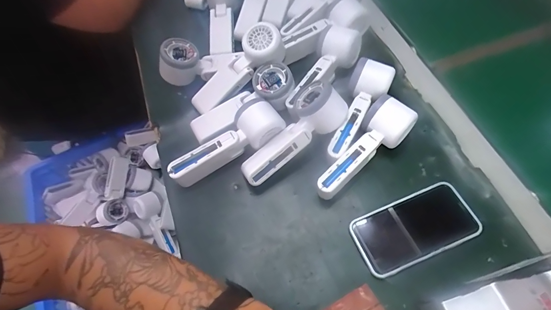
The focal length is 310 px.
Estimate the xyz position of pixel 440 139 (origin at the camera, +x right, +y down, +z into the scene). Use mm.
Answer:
(232, -22, 439)

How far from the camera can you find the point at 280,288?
14.71 inches

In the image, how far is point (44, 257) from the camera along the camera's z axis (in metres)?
0.296

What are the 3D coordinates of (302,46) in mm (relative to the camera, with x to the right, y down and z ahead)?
(43, -172, 497)

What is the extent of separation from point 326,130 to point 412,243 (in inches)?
6.92

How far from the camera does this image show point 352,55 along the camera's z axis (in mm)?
483

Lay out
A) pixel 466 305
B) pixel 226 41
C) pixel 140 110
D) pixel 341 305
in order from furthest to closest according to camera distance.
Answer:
pixel 140 110 > pixel 226 41 > pixel 341 305 > pixel 466 305

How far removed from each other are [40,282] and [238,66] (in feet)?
1.118

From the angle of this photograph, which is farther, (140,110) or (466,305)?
(140,110)

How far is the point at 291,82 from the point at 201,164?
0.556 ft

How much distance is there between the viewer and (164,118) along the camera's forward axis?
1.671 ft

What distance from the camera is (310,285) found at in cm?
37.3

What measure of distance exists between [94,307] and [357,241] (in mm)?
293

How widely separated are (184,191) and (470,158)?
39.1cm

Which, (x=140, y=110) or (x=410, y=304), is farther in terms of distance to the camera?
(x=140, y=110)

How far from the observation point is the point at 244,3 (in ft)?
1.767

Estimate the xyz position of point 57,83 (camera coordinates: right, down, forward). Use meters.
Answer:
(-0.397, -0.130, 0.570)

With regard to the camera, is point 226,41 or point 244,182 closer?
point 244,182

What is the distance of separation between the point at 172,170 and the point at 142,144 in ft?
1.502

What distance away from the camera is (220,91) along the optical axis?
1.517 ft

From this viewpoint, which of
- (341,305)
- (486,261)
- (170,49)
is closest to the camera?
(341,305)

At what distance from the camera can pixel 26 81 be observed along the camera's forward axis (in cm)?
58.4

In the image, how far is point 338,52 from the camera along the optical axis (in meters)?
0.476
